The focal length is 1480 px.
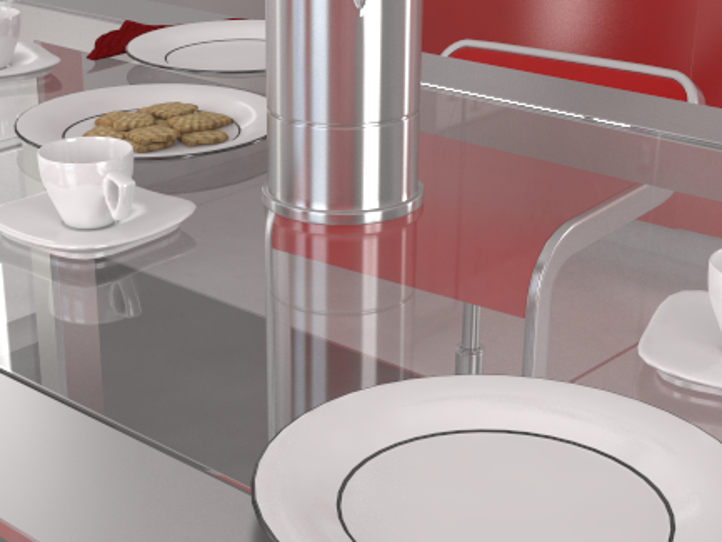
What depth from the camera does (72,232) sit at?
0.94 m

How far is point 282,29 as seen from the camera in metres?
0.96

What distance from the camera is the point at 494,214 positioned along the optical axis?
1003 mm

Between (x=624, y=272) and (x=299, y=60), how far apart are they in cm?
24

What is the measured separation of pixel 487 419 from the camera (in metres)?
0.71

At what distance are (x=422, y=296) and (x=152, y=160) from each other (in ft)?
1.05

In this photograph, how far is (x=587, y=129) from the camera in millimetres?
1193

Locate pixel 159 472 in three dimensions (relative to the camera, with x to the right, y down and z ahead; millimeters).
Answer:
(-92, 92, 669)

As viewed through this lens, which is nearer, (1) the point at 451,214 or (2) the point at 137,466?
(2) the point at 137,466

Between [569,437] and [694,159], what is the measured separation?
472 millimetres

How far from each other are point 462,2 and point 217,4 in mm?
648

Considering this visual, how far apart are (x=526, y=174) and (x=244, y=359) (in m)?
0.37

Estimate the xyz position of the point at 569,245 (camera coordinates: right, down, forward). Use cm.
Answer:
(13, -2, 95)

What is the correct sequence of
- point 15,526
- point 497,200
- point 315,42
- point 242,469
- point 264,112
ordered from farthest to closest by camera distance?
point 264,112 > point 497,200 > point 315,42 > point 242,469 > point 15,526

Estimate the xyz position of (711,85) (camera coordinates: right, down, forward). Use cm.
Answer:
(79, -42, 347)

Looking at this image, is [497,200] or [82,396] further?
[497,200]

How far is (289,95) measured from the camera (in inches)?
38.1

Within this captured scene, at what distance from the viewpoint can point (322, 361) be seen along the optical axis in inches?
30.9

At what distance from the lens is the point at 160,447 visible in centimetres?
69

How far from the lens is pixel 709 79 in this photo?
3465mm

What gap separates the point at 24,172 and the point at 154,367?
36 cm

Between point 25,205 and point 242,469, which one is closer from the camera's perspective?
point 242,469

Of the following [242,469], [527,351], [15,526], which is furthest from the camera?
[527,351]
